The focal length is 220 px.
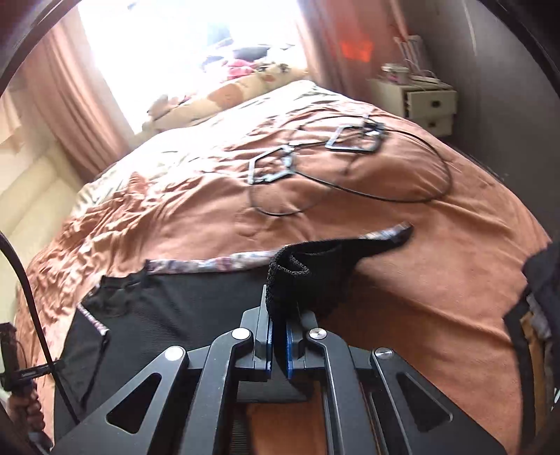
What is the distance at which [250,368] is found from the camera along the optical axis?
67mm

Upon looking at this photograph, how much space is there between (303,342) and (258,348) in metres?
0.017

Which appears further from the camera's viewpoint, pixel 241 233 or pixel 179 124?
pixel 179 124

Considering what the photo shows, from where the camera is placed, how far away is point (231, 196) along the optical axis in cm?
40.5

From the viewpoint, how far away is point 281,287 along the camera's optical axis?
0.095 m

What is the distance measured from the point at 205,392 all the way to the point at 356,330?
209 millimetres

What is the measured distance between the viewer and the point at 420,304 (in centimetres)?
20.8

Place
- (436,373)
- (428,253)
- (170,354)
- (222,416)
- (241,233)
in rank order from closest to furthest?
(222,416), (170,354), (436,373), (428,253), (241,233)

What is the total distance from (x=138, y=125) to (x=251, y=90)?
0.802m

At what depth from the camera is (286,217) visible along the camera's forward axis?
1.110 feet

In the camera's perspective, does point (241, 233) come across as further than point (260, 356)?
Yes

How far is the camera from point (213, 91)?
1.131 m

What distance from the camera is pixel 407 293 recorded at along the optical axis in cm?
22.1

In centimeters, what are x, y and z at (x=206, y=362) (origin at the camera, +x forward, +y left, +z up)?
(6.3, 2.4, -4.1)

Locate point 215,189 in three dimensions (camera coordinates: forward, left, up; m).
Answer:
(0.422, 0.123, 0.100)

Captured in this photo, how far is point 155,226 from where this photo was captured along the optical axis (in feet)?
1.353

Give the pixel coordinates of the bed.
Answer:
(402, 280)

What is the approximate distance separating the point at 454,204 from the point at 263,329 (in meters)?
0.355
